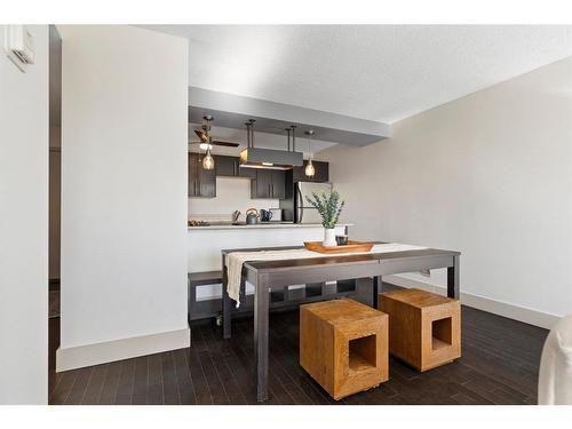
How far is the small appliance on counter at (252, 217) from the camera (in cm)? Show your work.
Opposite edges: (252, 207), (252, 224)
Actual span: about 25.8 cm
Span in the image = 224 - 207 = 17 px
Focal length: about 260 px
Depth = focal length * actual span / span in the image = 260 * 25.8 / 17 = 394.6 cm
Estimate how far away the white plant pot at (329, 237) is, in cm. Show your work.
Opposite edges: (329, 228), (329, 246)
Actual span: about 16.0 cm
Span in the image = 246 - 228 = 18 px
Depth = focal length * actual span / span in the image = 260 * 16.0 / 18 = 231.1 cm
